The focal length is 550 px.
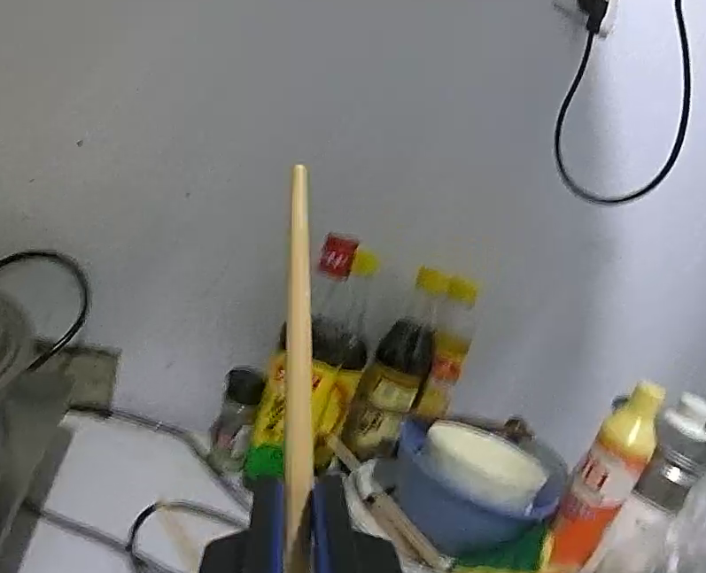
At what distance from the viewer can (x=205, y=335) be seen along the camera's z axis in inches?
22.46

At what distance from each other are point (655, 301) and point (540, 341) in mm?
215

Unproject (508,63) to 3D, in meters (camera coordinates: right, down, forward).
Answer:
(0.183, -0.259, 0.575)

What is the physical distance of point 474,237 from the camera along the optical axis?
24.40 inches

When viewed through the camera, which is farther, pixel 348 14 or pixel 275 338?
pixel 275 338

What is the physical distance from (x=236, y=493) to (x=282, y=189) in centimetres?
31.0

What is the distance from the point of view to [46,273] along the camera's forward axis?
0.501 metres

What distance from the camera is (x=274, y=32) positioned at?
50.4cm

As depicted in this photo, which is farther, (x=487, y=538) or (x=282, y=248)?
(x=282, y=248)

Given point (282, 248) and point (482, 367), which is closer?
point (282, 248)

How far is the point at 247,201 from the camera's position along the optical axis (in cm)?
54.4

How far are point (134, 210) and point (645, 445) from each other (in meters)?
0.522

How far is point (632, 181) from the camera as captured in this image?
658 millimetres

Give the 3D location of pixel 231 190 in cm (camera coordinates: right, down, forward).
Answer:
(-12.1, -9.8, 53.7)

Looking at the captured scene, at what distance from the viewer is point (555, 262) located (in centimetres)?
65.7

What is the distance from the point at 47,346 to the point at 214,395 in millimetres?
197

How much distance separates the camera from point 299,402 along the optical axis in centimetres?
14.3

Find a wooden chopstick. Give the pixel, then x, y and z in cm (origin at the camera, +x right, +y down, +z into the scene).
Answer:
[298,421], at (-1.4, 3.5, 13.9)
